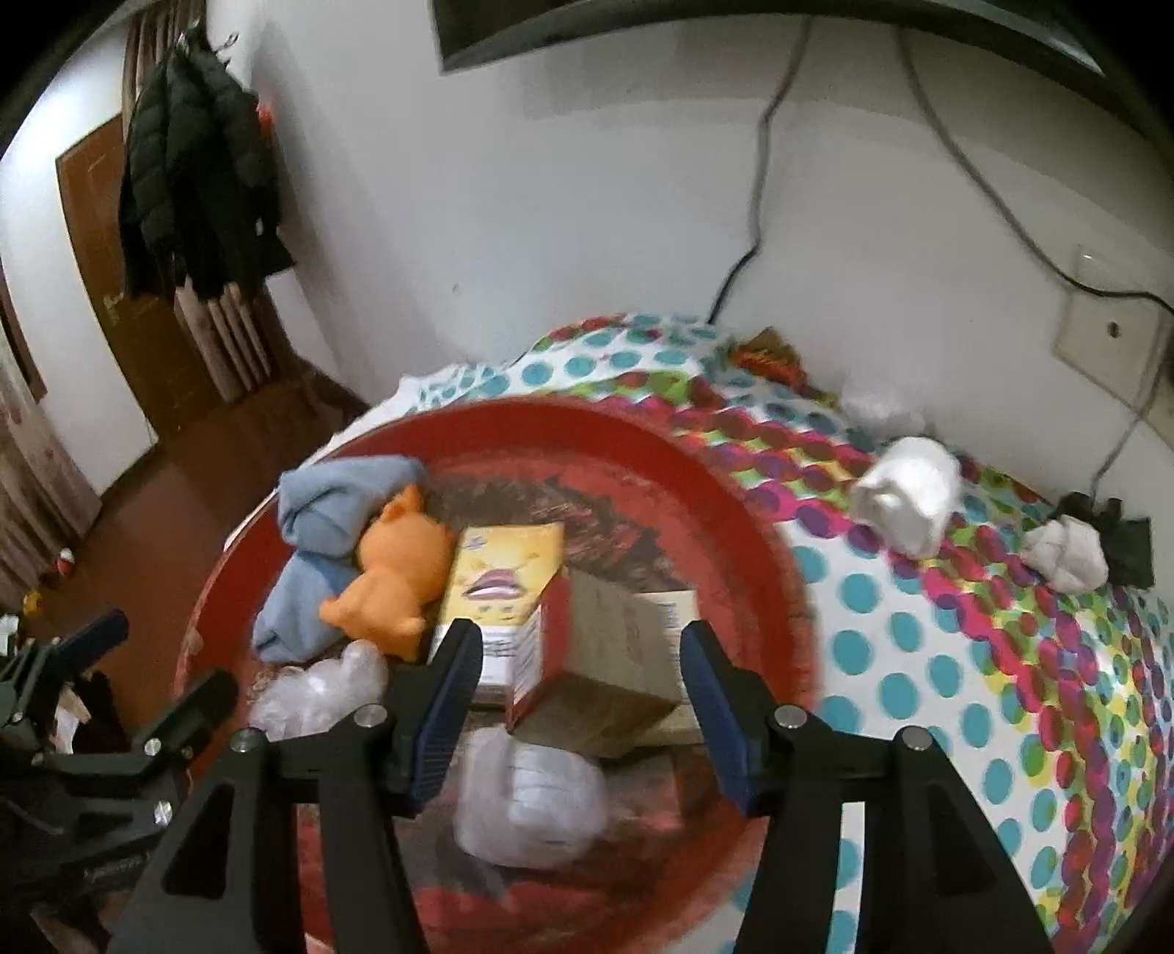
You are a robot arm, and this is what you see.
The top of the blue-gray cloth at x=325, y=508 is 79mm above the work surface.
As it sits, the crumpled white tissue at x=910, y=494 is 50mm tall.
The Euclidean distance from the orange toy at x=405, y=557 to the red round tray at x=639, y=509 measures 136mm.
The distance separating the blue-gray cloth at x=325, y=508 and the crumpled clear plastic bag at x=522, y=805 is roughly 164mm.
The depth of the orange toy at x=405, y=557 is 203mm.
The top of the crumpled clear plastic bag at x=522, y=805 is 48mm above the work surface.
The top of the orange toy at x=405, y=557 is 52mm above the work surface.
